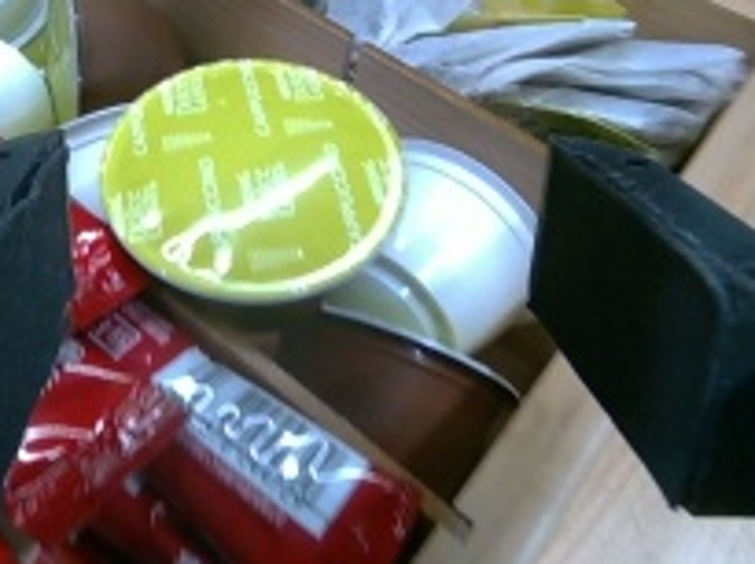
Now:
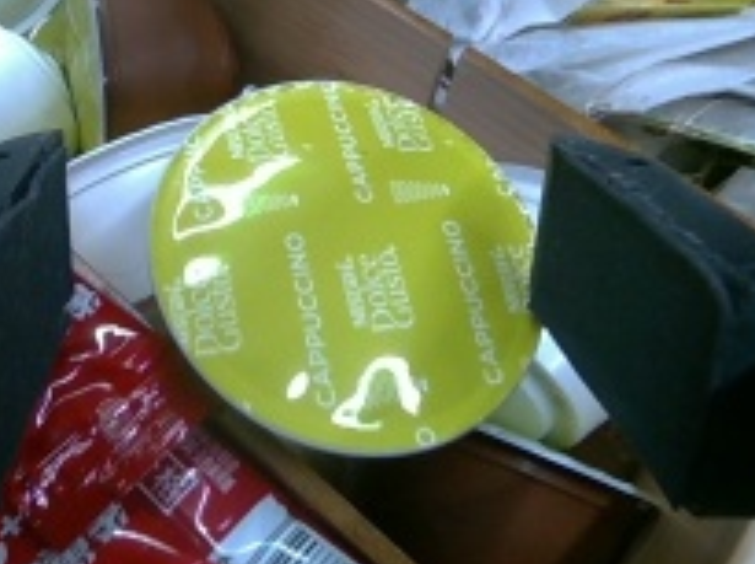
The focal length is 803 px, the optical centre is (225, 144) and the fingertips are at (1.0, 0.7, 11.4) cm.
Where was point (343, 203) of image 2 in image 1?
[245, 136]
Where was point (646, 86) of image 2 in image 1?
[505, 74]
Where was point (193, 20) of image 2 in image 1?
[154, 35]
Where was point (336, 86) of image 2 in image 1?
[251, 62]
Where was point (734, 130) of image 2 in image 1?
[569, 106]
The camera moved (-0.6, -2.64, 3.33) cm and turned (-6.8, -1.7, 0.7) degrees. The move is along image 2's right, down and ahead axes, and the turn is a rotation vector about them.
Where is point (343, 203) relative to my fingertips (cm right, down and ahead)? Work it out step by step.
In image 1: (245, 136)
Lens distortion: small
Corrected for the turn = (245, 136) rotated by (6.8, 1.7, -0.7) degrees = (268, 40)
Shift in y = 40 - 203 = -163 px
Pixels from centre = 40 - 144 = -104 px
Depth = (focal length · move down - pixels from centre · move ahead) / shift = (803 · (-2.64) - (-104) · 3.33) / (-163) = (-2119.92 - (-346.32)) / (-163) = -1773.6 / (-163) = 10.9 cm
Right of the camera = (x - centre x) · depth / focal length = (343 - 225) · 10.9 / 803 = 1.6 cm
Down from the camera = (y - centre y) · depth / focal length = (203 - 144) · 10.9 / 803 = 0.8 cm
From the fingertips = (right, down, depth) - fingertips = (1.6, 0.8, 10.9) - (1.0, 0.7, 11.4) = (0.6, 0.1, -0.5) cm
If I closed now, would that point be between the fingertips? yes
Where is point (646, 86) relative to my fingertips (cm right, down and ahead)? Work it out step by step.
In image 1: (505, 74)
Lens distortion: small
Corrected for the turn = (505, 74) rotated by (6.8, 1.7, -0.7) degrees = (536, -29)
Shift in y = -29 - 86 = -115 px
Pixels from centre = -29 - 144 = -173 px
Depth = (focal length · move down - pixels from centre · move ahead) / shift = (803 · (-2.64) - (-173) · 3.33) / (-115) = (-2119.92 - (-576.09)) / (-115) = -1543.83 / (-115) = 13.4 cm
Right of the camera = (x - centre x) · depth / focal length = (646 - 225) · 13.4 / 803 = 7.0 cm
Down from the camera = (y - centre y) · depth / focal length = (86 - 144) · 13.4 / 803 = -1.0 cm
From the fingertips = (right, down, depth) - fingertips = (7.0, -1.0, 13.4) - (1.0, 0.7, 11.4) = (6.0, -1.7, 2.0) cm
If I closed now, would that point be between the fingertips? no
